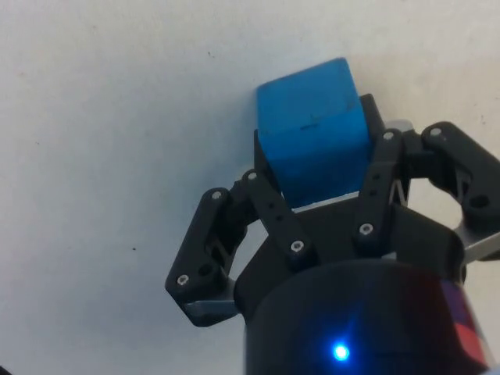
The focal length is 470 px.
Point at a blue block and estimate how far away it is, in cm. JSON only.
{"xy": [313, 130], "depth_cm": 21.2}
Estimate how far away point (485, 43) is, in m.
0.247
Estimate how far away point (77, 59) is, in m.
0.244
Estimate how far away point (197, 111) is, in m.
0.266
